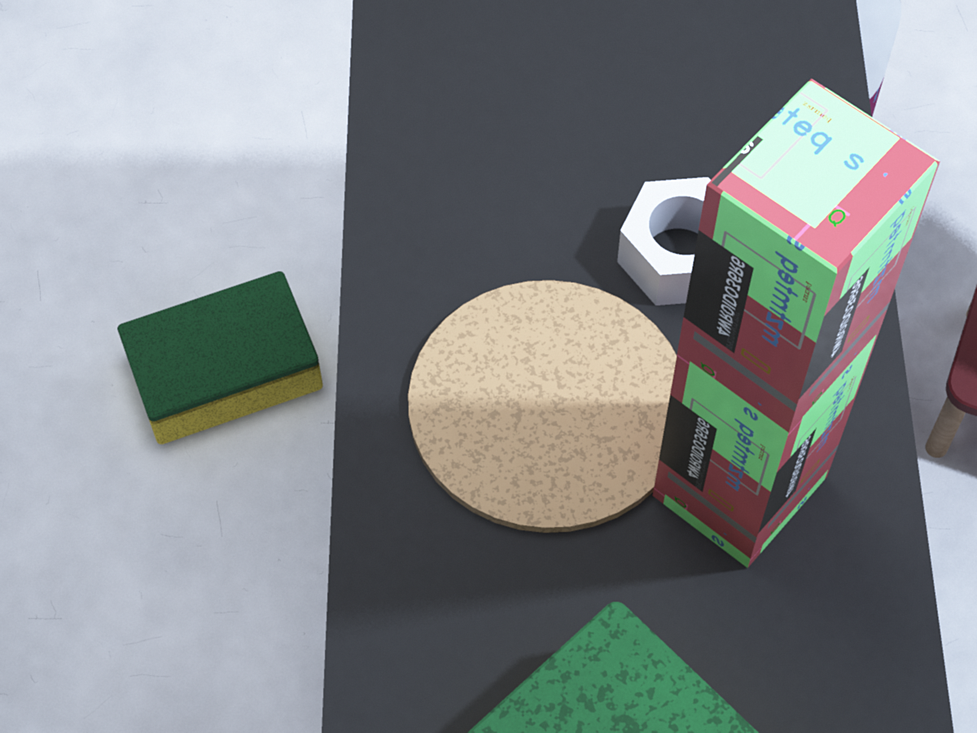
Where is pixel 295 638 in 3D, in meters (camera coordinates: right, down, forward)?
(-0.092, 0.129, 0.865)

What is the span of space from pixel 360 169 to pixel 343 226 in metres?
0.03

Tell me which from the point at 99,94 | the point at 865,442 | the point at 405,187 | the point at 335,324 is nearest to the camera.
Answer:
the point at 865,442

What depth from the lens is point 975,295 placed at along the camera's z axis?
88.1cm

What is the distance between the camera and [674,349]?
0.63 metres

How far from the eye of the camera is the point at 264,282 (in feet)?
3.04

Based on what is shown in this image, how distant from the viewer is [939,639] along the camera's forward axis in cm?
57.5

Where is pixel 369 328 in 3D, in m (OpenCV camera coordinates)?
(-0.041, -0.013, 0.632)

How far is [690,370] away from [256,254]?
0.49 metres

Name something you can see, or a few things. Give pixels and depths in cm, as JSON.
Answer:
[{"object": "sponge", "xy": [221, 357], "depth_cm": 90.5}]

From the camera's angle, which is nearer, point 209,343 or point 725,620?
point 725,620

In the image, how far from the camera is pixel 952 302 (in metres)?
0.96

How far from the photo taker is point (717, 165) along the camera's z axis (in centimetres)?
66.6

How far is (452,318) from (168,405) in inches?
11.86

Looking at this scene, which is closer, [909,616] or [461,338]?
[909,616]

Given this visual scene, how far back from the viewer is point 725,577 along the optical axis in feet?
1.92

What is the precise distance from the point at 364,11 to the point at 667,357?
190 millimetres

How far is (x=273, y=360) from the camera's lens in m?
0.90
